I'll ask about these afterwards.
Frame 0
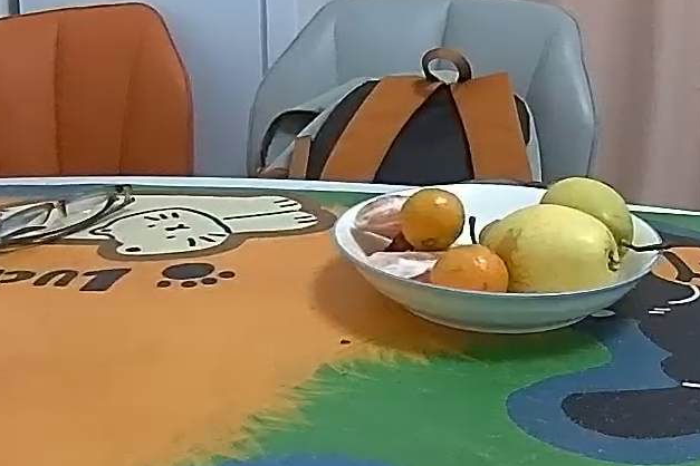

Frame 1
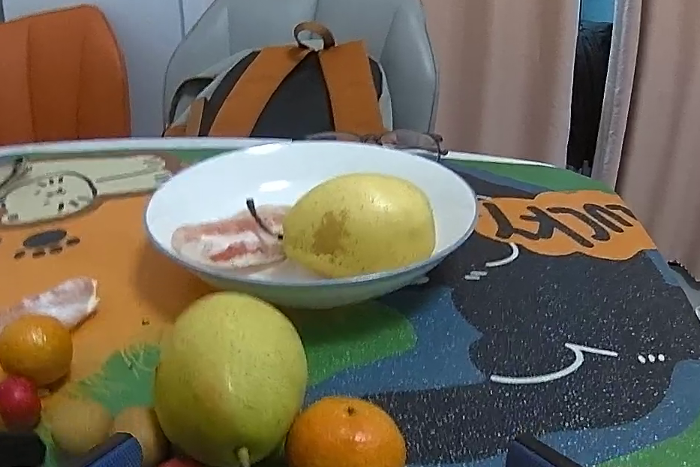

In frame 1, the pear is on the left.
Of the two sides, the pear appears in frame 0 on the right.
